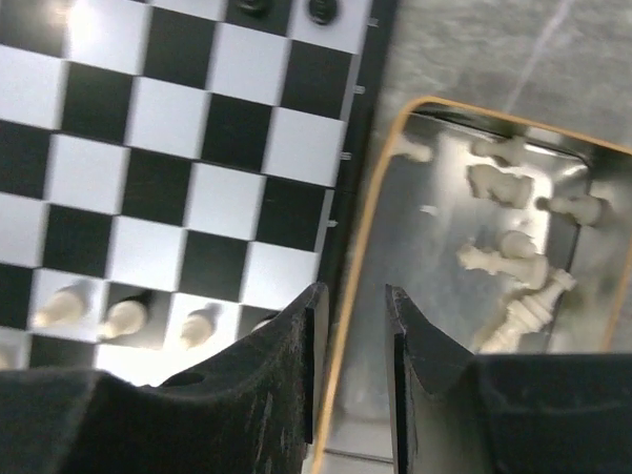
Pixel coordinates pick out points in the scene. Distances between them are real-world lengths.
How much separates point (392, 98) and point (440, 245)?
0.08 m

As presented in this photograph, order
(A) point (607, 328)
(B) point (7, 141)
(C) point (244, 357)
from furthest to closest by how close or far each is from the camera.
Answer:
(B) point (7, 141)
(A) point (607, 328)
(C) point (244, 357)

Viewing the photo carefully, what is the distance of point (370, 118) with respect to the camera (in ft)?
0.71

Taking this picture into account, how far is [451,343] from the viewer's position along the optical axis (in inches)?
3.67

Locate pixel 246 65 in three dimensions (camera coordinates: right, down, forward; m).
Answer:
(-0.031, -0.079, 0.216)

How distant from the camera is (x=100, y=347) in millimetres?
234

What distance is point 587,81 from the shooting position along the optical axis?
0.742 feet

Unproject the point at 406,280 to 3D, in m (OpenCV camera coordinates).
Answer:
(0.049, 0.023, 0.240)

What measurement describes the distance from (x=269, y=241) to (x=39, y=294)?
0.365 ft

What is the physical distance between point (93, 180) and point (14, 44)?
0.07 meters

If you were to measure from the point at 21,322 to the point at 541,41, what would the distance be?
293mm

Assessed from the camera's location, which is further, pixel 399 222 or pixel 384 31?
pixel 399 222

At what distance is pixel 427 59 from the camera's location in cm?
22.9

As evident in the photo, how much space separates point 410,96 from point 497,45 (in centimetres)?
5.3

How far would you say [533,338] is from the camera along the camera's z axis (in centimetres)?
23.9

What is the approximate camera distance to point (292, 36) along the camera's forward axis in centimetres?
21.4

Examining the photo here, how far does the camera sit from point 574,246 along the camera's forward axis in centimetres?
23.3

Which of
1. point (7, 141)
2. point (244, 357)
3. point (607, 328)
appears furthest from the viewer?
point (7, 141)

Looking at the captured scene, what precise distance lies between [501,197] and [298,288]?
0.11m

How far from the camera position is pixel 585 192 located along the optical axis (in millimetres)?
230

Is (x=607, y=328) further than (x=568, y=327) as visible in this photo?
No

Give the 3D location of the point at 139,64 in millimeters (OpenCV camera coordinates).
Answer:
(-79, -78, 218)

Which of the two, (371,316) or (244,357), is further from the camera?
(371,316)
